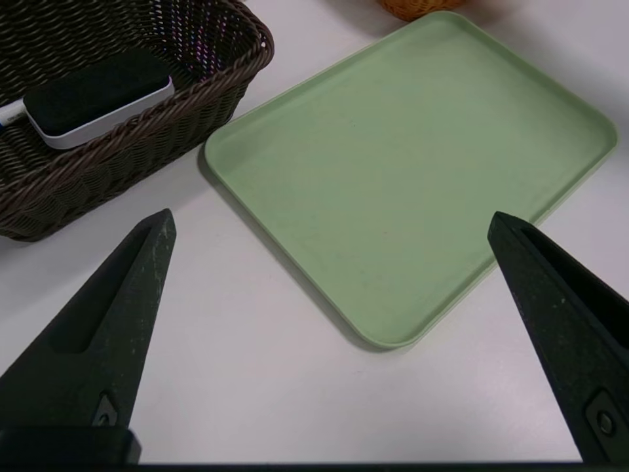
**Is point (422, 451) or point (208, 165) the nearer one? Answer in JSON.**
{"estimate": "point (422, 451)"}

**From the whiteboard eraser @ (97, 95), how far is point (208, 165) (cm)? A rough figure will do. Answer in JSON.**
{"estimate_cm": 12}

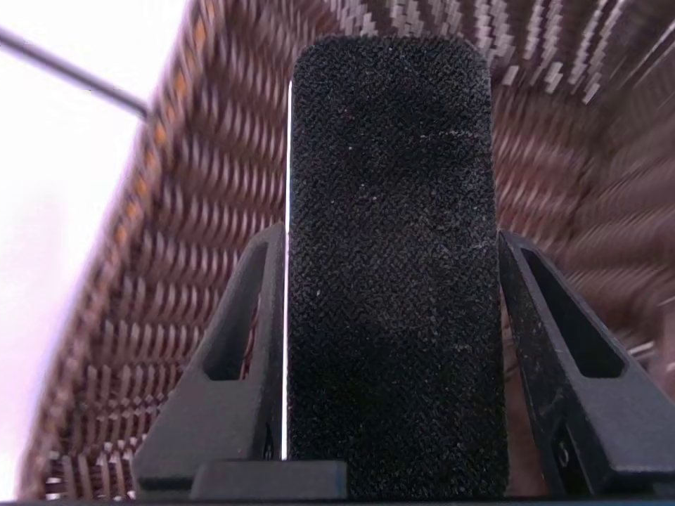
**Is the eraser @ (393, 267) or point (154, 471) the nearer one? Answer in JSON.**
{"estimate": "point (154, 471)"}

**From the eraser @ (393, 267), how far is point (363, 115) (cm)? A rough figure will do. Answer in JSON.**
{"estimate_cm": 4}

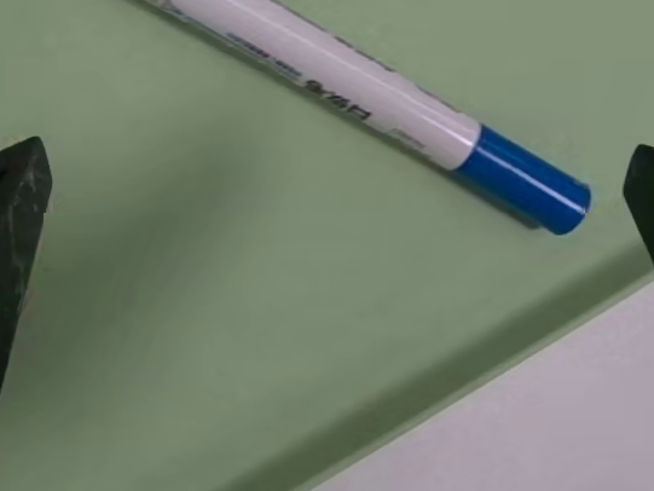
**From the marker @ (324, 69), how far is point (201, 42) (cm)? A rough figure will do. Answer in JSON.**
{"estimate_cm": 3}

